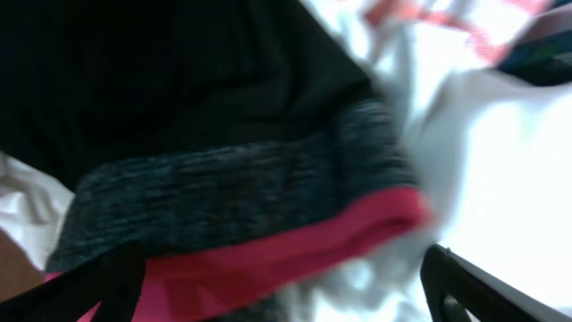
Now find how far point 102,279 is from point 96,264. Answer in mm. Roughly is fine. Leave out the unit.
4
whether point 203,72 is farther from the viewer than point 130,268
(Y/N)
Y.
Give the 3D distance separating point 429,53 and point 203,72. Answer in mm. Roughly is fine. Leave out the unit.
105
